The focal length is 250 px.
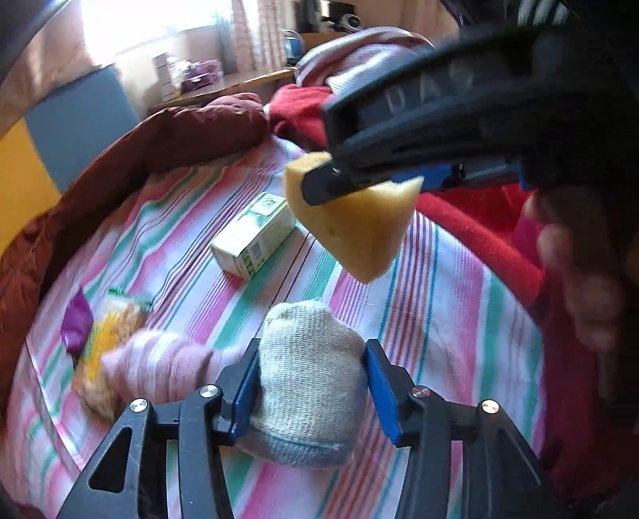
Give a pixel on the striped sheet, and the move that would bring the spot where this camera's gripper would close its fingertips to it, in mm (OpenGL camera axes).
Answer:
(439, 319), offset (84, 8, -18)

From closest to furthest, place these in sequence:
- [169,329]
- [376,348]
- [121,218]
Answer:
[376,348] → [169,329] → [121,218]

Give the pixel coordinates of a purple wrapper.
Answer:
[76,327]

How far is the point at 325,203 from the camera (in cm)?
11.7

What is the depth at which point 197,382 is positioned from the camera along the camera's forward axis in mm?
105

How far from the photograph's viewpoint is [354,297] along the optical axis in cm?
16.6

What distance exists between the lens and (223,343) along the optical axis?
153mm

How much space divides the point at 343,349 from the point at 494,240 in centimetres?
15.8

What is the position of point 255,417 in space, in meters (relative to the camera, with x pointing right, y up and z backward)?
(-0.023, -0.053, -0.081)

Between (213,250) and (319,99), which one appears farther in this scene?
(319,99)

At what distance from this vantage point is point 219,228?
0.218m

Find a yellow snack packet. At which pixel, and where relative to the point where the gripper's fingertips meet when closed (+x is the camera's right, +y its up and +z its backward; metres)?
[108, 335], offset (-0.154, -0.008, -0.002)

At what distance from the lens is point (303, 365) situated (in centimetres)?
9.1

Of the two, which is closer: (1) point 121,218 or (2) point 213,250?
(2) point 213,250

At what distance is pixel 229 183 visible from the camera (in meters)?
0.260

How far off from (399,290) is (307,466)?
0.417ft

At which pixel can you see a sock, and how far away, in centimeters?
[308,383], 8.7 centimeters

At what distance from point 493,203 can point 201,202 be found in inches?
11.92

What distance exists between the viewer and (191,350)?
11.5cm

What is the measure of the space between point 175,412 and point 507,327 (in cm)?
20.1

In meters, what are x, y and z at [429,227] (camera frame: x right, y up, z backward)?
(0.092, 0.041, -0.179)
